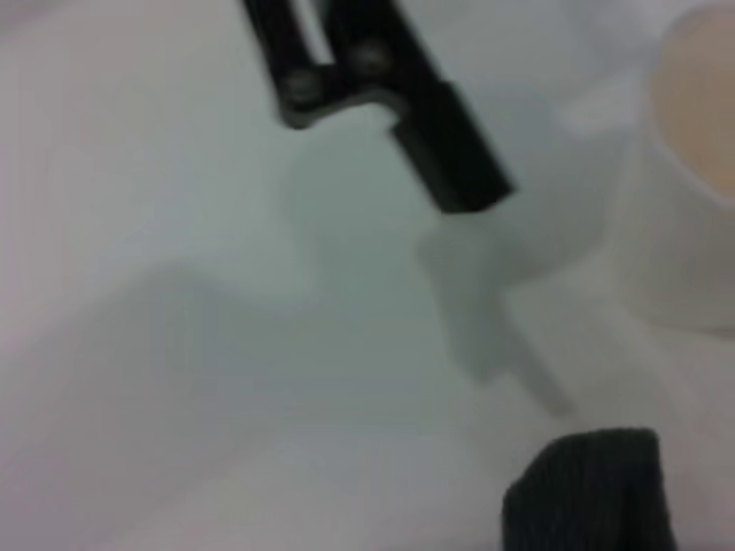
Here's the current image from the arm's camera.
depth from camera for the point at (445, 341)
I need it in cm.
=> 23.9cm
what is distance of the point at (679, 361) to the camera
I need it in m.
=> 0.234m
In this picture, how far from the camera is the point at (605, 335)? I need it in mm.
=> 238mm
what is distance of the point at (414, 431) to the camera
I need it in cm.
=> 22.7cm
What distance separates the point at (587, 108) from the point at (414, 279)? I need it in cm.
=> 10.2cm
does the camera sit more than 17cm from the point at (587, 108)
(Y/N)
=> Y
